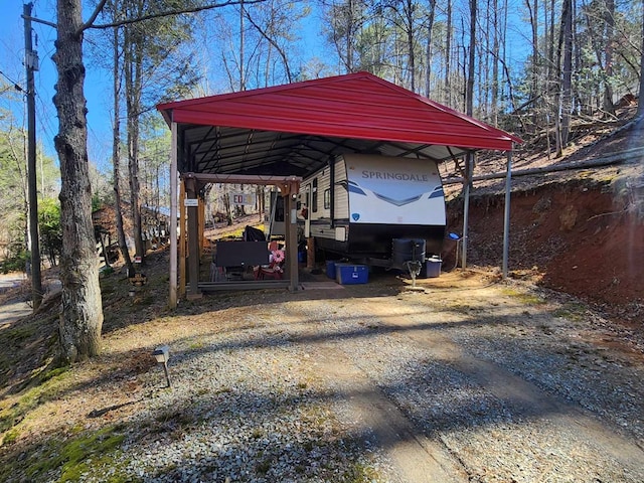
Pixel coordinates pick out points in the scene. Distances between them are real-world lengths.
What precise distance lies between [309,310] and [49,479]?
412 centimetres

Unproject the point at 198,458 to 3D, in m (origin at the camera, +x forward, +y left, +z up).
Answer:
(2.44, 0.81, -1.43)

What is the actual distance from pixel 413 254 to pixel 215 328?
4.21 m

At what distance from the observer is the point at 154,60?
40.8 ft

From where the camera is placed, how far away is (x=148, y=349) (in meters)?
4.76

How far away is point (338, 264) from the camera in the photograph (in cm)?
898

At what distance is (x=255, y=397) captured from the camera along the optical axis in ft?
10.6

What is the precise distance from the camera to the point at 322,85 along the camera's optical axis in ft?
22.8

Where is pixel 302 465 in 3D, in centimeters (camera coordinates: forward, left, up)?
(236, 12, -142)

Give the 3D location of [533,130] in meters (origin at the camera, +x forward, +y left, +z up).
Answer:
(18.23, -10.39, 5.46)

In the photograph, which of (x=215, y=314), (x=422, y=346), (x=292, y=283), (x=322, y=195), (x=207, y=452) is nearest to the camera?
(x=207, y=452)

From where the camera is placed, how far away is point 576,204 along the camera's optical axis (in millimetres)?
8359

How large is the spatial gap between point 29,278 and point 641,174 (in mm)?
22564

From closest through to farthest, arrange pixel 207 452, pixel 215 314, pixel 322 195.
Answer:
pixel 207 452
pixel 215 314
pixel 322 195

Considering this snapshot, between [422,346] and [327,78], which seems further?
[327,78]

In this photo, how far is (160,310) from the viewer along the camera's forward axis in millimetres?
6719

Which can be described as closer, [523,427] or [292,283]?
[523,427]

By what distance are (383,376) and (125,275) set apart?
38.4 feet

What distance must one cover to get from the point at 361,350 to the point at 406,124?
4802mm

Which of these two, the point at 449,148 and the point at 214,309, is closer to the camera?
the point at 214,309

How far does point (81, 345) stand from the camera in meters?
4.57

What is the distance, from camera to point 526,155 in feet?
53.2

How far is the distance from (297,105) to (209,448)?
227 inches
